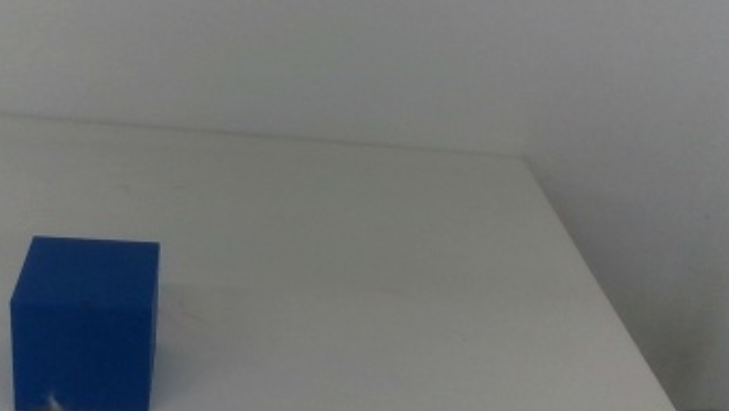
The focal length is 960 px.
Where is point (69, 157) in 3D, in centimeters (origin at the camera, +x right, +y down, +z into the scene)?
(-18.3, -3.0, 59.1)

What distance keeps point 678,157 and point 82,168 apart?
1.321ft

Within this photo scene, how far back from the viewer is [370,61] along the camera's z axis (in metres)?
0.637

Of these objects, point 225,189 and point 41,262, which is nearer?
point 41,262

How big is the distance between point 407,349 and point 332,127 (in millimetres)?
241

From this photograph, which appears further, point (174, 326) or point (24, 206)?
point (24, 206)

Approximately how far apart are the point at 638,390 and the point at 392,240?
0.163 metres

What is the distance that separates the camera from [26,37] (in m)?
0.612

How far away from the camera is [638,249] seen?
2.341ft

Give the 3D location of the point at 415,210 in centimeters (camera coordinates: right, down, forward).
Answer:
(3.1, 0.3, 59.3)

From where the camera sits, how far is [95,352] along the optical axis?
36.4 centimetres

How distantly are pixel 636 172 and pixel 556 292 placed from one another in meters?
0.197

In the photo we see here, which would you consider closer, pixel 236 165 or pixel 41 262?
pixel 41 262

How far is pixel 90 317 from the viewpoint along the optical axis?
14.03 inches

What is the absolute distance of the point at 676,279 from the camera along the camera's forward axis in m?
0.723

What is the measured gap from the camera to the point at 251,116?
648 mm

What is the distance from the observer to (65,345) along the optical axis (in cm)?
36.1
